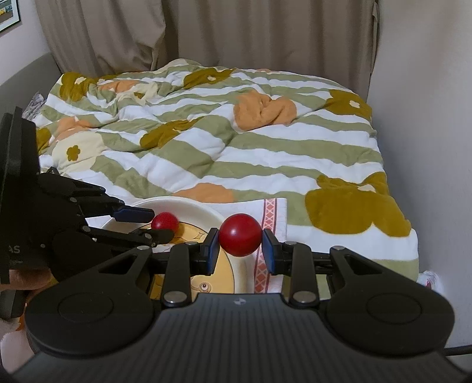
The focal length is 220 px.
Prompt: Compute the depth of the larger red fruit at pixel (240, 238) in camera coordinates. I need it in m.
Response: 0.132

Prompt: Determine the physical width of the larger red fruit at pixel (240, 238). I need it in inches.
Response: 1.1

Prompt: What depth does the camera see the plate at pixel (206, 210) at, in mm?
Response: 242

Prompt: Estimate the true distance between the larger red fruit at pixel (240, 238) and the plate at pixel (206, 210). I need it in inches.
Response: 4.6

